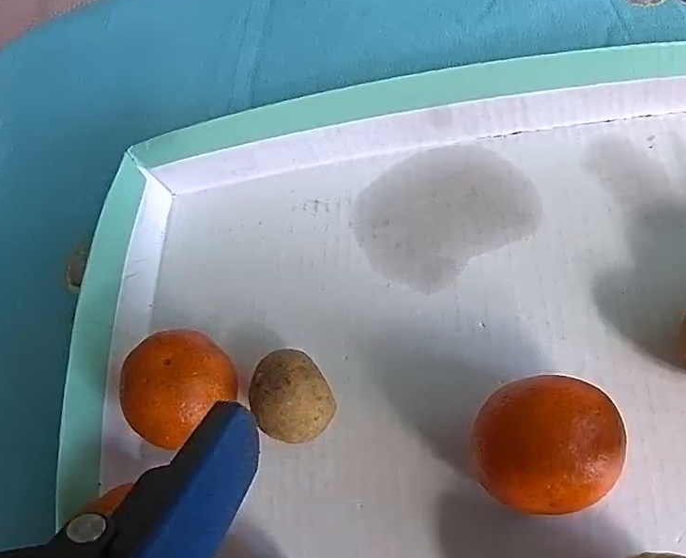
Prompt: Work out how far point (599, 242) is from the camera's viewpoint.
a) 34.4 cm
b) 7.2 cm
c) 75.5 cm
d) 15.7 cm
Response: d) 15.7 cm

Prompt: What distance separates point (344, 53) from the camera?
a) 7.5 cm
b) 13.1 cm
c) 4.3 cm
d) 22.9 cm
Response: d) 22.9 cm

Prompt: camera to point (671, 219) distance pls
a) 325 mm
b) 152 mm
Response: b) 152 mm

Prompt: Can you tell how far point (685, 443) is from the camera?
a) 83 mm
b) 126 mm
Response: b) 126 mm

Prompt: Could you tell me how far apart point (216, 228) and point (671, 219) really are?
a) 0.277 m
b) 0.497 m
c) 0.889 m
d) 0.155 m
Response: d) 0.155 m

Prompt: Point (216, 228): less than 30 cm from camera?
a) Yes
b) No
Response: a) Yes

